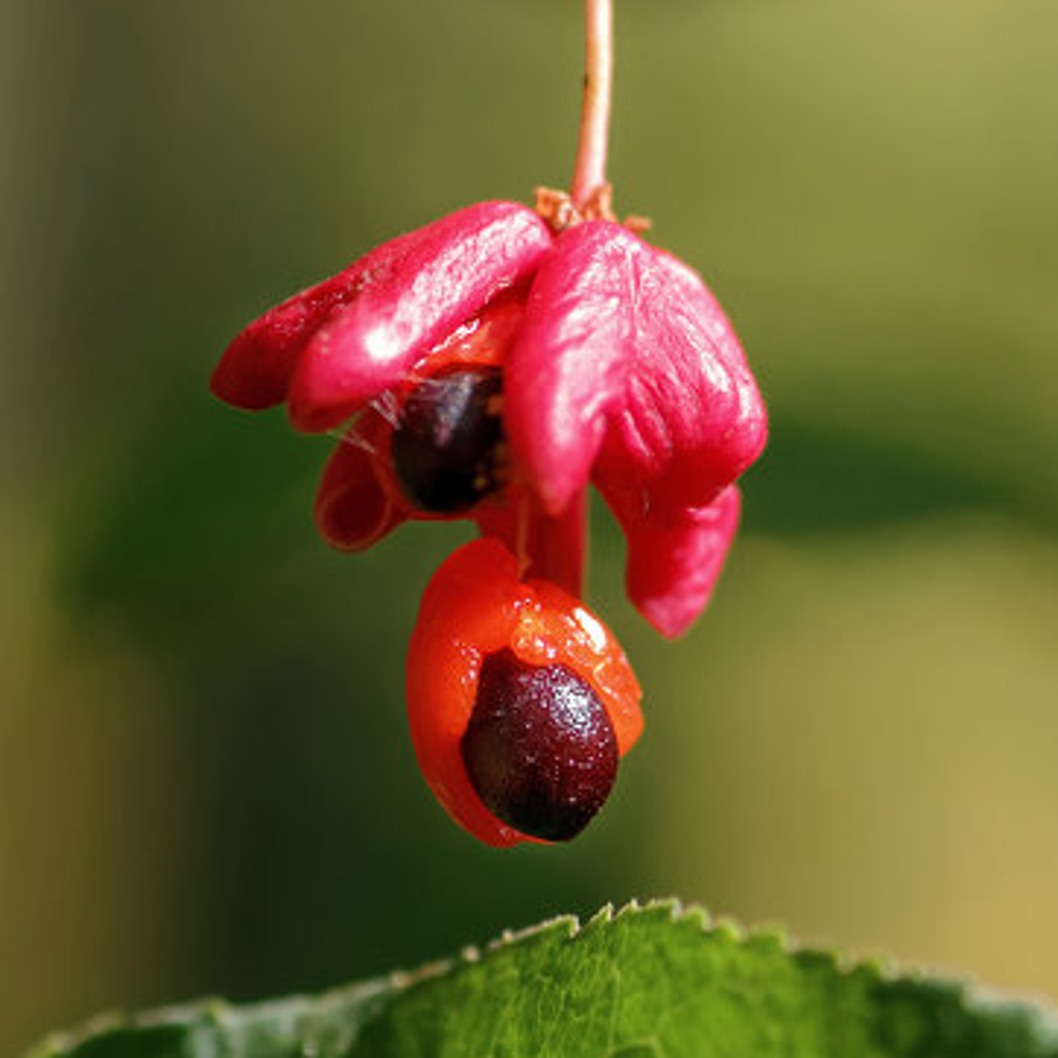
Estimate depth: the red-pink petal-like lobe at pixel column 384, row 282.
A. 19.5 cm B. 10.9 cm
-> B.
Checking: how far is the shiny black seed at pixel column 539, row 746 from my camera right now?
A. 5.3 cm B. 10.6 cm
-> B.
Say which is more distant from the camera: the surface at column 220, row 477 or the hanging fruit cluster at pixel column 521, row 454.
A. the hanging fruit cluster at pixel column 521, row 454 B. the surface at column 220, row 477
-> B.
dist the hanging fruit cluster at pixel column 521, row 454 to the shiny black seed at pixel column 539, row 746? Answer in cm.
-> 0.8 cm.
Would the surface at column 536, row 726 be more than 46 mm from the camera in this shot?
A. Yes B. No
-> A.
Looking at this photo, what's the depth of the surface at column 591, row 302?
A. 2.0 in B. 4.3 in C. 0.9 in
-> B.
